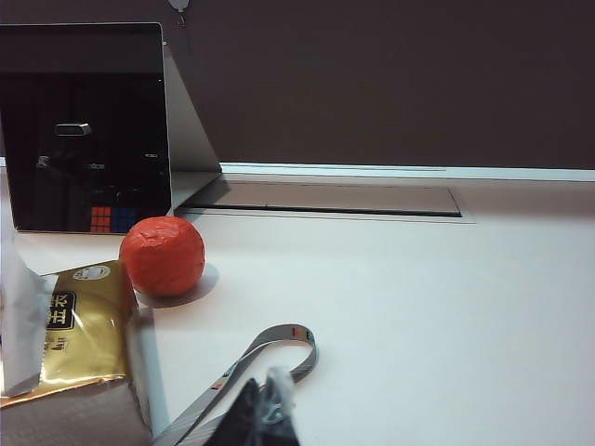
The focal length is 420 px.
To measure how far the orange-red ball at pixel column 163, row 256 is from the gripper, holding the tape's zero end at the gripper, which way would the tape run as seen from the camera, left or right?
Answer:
left
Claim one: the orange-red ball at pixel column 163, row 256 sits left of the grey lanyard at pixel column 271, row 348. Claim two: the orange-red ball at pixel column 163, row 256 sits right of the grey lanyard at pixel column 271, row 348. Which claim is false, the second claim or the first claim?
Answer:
the second claim
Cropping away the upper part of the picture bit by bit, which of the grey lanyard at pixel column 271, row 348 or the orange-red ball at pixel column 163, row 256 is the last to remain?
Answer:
the grey lanyard
